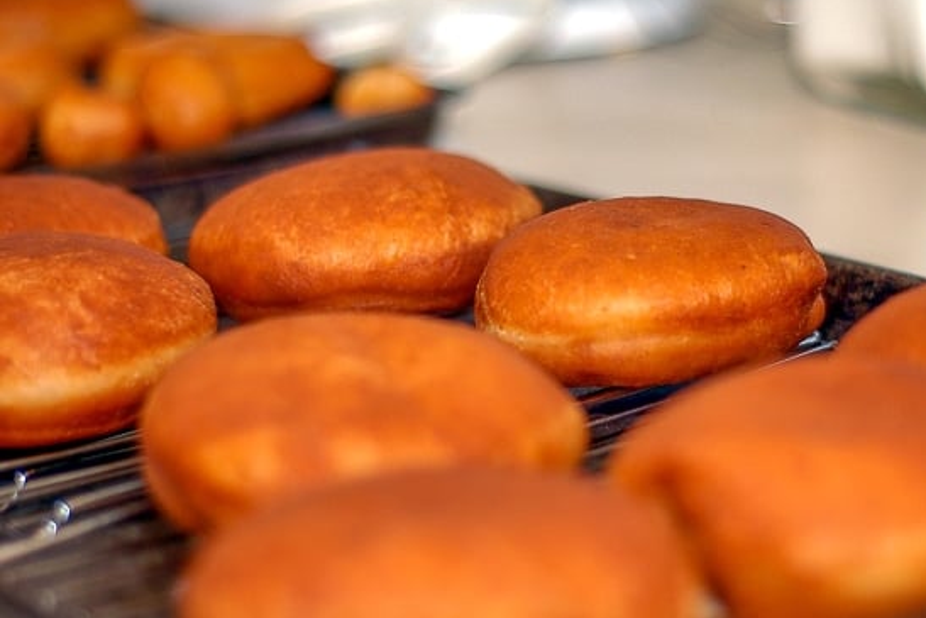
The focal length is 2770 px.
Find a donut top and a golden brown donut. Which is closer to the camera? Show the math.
Donut top: at (359, 232), depth ≈ 68.1 cm
Golden brown donut: at (852, 491), depth ≈ 52.1 cm
Compare the depths: 52.1 < 68.1
Closer: golden brown donut
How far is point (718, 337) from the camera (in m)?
0.641
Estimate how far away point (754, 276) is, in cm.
64.2
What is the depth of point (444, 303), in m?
0.694
